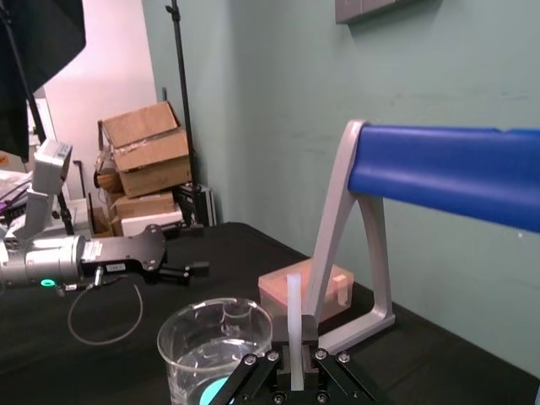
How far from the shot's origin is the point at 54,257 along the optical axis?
373 millimetres

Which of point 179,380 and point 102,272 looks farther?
point 102,272

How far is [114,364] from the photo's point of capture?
0.400m

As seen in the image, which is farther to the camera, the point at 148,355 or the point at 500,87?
the point at 500,87

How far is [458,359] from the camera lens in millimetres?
385

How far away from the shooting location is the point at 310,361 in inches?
5.83

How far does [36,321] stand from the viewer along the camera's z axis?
495 millimetres

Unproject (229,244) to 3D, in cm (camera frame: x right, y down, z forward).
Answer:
(-10.0, 8.2, 75.1)

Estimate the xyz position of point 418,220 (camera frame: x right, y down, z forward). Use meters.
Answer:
(0.330, 0.029, 0.752)

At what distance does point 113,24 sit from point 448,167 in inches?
100.18

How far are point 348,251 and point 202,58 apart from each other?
3.858 feet

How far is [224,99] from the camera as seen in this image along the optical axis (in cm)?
145.6

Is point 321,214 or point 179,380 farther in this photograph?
point 321,214

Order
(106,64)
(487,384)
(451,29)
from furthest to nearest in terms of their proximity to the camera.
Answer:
(106,64) > (451,29) > (487,384)

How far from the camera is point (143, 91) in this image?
235.7 centimetres

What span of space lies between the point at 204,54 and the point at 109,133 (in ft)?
2.050

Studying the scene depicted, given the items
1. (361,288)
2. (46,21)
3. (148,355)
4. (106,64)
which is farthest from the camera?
(106,64)

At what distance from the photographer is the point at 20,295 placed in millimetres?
570

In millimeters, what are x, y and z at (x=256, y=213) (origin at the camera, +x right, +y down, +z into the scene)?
(-73, 25, 1413)

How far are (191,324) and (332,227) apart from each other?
6.67 inches

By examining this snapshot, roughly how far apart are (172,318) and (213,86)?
1422 millimetres

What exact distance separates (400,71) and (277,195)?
2.097 ft

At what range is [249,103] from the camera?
1.281 metres
